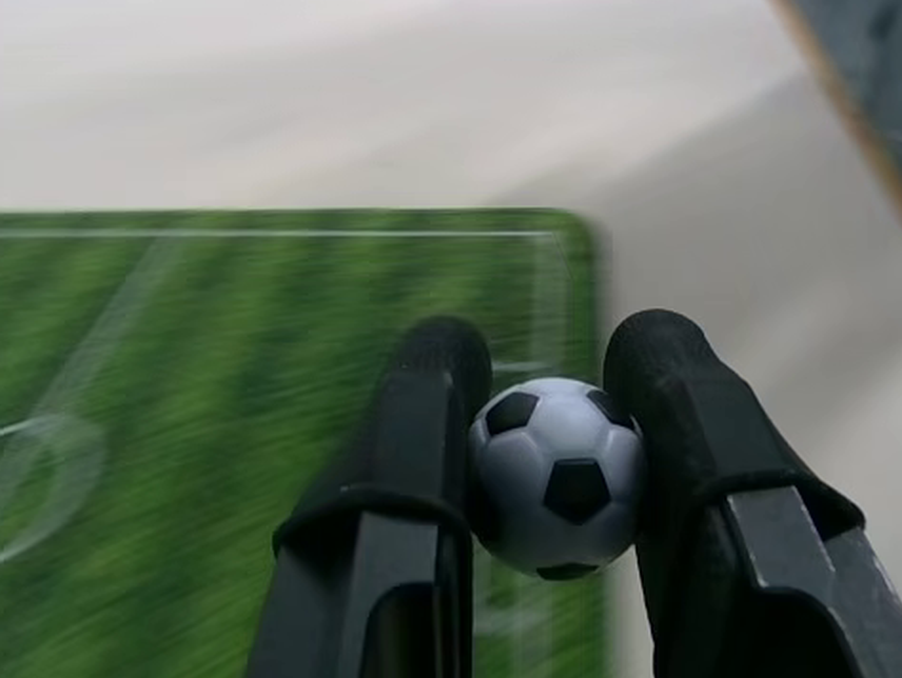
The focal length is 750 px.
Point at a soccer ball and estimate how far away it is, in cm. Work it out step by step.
Pixel: (556, 450)
Opposite edges: (556, 379), (556, 578)
Span in pixels = 578 - 379 = 199 px
Physical span: about 2.2 cm
Distance from the camera = focal length * physical span / span in pixels = 750 * 2.2 / 199 = 8.3 cm
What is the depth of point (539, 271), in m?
0.203
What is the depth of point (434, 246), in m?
0.218
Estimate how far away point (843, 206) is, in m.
0.219
